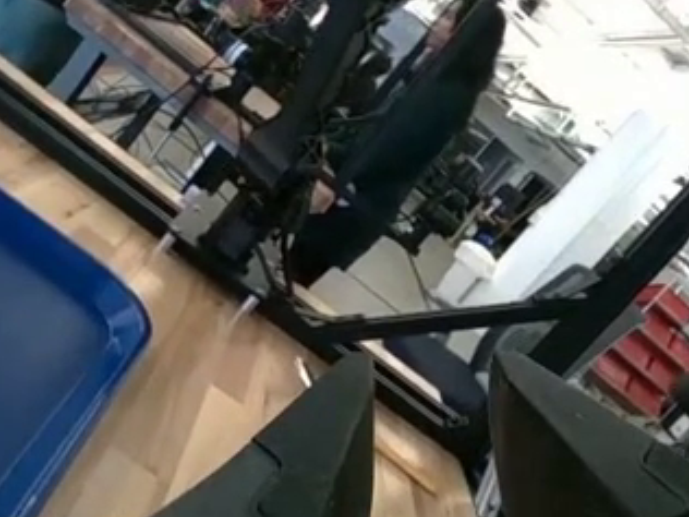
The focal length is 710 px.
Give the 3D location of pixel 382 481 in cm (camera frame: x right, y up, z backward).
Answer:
(3.5, -20.3, -64.0)

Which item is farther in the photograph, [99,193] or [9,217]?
[99,193]

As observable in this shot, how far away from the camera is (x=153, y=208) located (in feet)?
2.516

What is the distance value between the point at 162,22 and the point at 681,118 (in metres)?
3.696

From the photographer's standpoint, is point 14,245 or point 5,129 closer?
point 14,245

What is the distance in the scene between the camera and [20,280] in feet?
1.666

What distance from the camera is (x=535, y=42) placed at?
17.019 feet

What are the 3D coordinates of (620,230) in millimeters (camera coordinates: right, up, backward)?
(1839, 188, -4622)

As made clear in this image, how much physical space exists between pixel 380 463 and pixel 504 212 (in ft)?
15.544

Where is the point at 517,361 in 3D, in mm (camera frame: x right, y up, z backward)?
(25, -15, -101)

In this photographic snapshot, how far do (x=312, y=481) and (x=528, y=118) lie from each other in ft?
17.900

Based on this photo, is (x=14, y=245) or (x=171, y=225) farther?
(x=171, y=225)

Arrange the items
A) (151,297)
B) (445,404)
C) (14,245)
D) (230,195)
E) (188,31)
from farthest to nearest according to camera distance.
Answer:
1. (188,31)
2. (445,404)
3. (230,195)
4. (151,297)
5. (14,245)

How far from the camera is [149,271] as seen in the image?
2.202 ft

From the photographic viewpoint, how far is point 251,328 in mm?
728

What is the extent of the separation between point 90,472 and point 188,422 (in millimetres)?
114

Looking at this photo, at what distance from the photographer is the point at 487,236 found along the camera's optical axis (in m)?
5.229

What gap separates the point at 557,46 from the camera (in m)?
5.167

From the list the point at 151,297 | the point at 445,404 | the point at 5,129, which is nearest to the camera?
the point at 151,297

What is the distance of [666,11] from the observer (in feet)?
15.715

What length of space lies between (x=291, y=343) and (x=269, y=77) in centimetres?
135.6

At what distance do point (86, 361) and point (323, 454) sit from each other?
1.460 feet

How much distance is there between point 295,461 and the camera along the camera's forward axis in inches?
2.76
